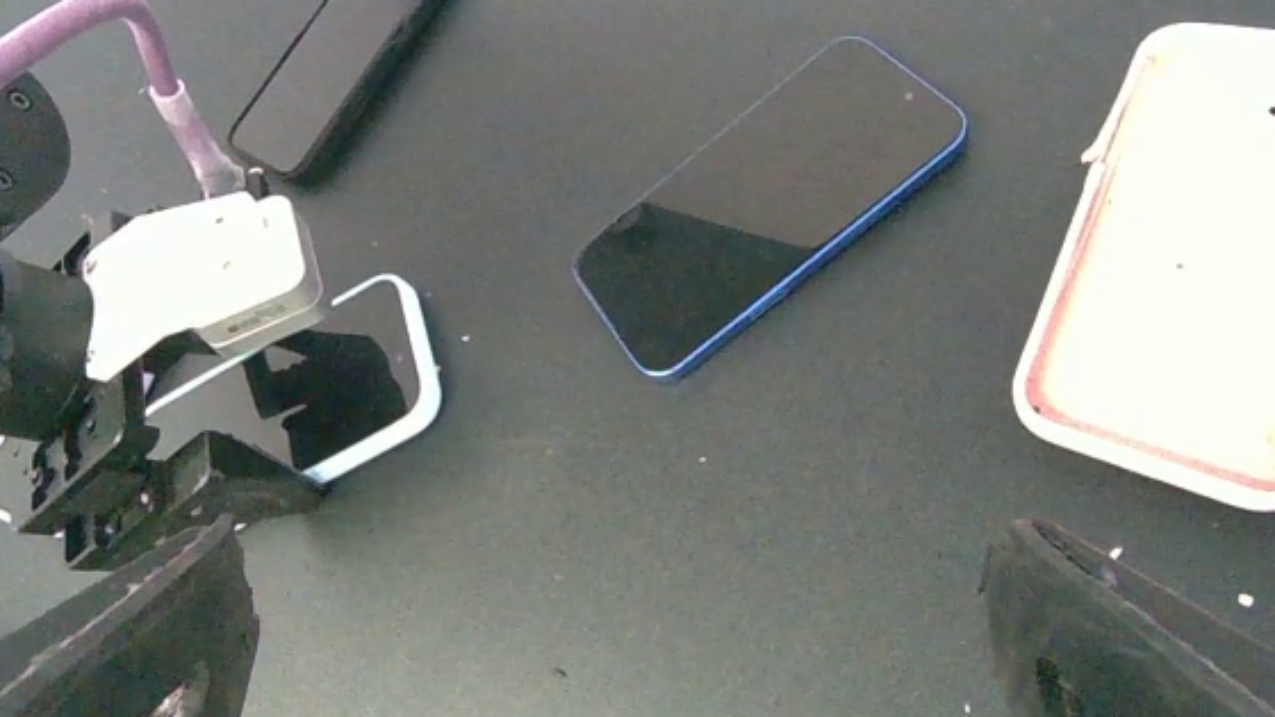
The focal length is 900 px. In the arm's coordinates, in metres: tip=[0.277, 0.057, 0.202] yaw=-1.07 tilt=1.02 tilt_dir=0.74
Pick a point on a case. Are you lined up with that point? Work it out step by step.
Case: pixel (1175, 363)
Spot straight below the gripper: (863, 697)
Gap right in the image: about 0.101 m
Gap up in the image: about 0.085 m
Image right, in the arm's axes = (cos(yaw), sin(yaw)) = (cos(-1.07), sin(-1.07)) = (0.480, -0.877)
Image up, in the arm's axes = (-sin(yaw), cos(yaw)) = (0.877, 0.480)
Move = gap right * image right + gap up * image up = 0.101 * (0.480, -0.877) + 0.085 * (0.877, 0.480) = (0.123, -0.048) m
New position = tip + move = (0.277, 0.057) + (0.123, -0.048) = (0.400, 0.009) m
Length of the move = sqrt(0.123^2 + (-0.048)^2) = 0.132 m
Lined up (within 0.02 m)? 0.132 >= 0.02, so no
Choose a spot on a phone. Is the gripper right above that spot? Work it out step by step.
Phone: pixel (841, 144)
Spot straight below the gripper: (863, 697)
Gap right in the image: about 0.019 m (as if seen from straight overhead; perspective puts the point's pixel left of the landing spot)
Gap up in the image: about 0.186 m
Image right, in the arm's axes = (cos(yaw), sin(yaw)) = (cos(-1.07), sin(-1.07)) = (0.480, -0.877)
Image up, in the arm's axes = (-sin(yaw), cos(yaw)) = (0.877, 0.480)
Move = gap right * image right + gap up * image up = 0.019 * (0.480, -0.877) + 0.186 * (0.877, 0.480) = (0.172, 0.073) m
New position = tip + move = (0.277, 0.057) + (0.172, 0.073) = (0.449, 0.130) m
Length of the move = sqrt(0.172^2 + 0.073^2) = 0.187 m
Lined up (within 0.02 m)? 0.187 >= 0.02, so no
